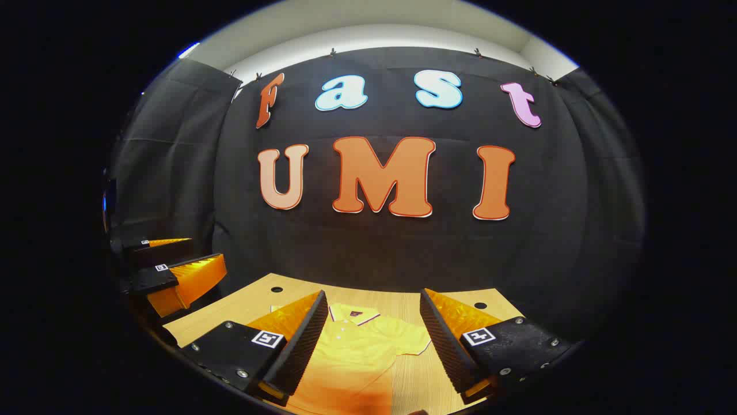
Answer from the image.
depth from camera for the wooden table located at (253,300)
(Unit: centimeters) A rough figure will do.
50 cm from the camera.
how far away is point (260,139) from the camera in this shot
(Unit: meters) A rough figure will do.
Estimated at 0.72 m.
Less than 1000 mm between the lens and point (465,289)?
Yes
